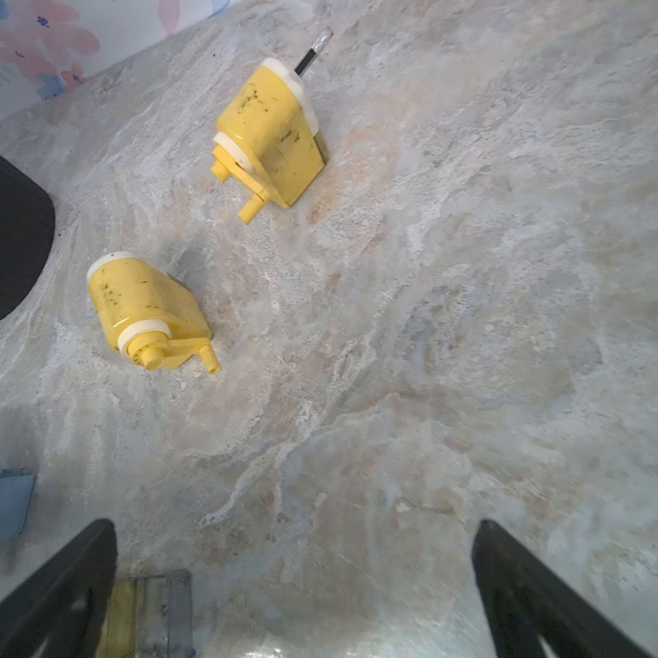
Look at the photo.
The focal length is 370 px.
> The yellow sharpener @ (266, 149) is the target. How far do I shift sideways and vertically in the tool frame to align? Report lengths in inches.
Left by 1.1 inches / up by 3.0 inches
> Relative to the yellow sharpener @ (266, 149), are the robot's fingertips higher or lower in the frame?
Lower
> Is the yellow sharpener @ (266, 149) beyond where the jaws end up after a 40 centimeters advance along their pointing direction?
Nope
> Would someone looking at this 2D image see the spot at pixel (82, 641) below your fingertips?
Yep
